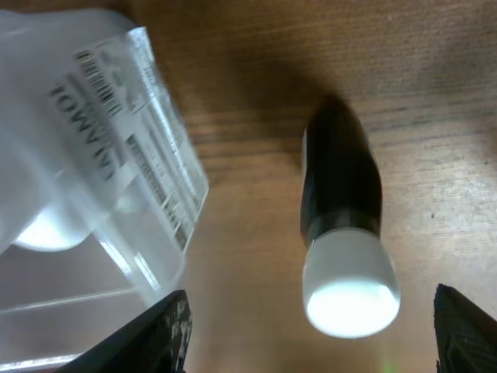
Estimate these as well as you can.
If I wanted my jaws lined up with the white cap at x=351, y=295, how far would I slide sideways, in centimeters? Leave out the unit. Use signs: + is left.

-1.5

